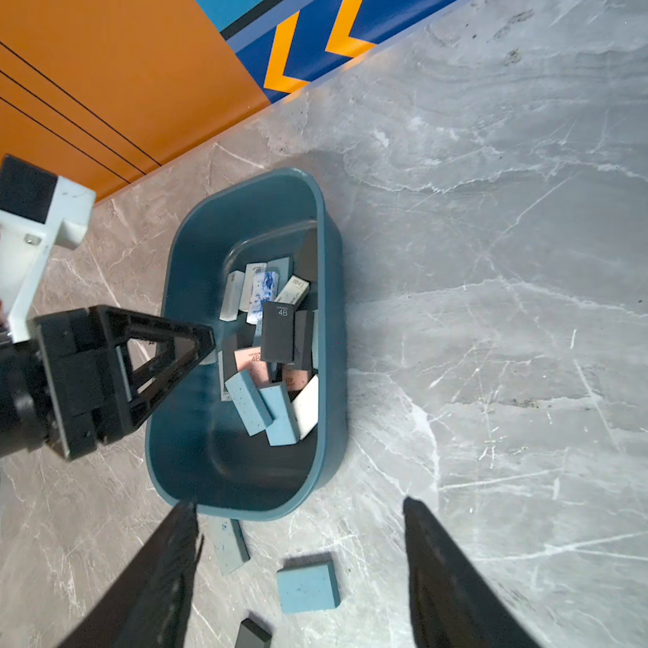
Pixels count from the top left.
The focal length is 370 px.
(1) Is the storage box at <240, 494> leftwards compared to the claw? Return a boolean.
Solution: true
(2) Looking down the gripper's axis, how far ahead of the tips is the storage box at <240, 494>? Tell me briefly.
Solution: About 130 mm along the axis.
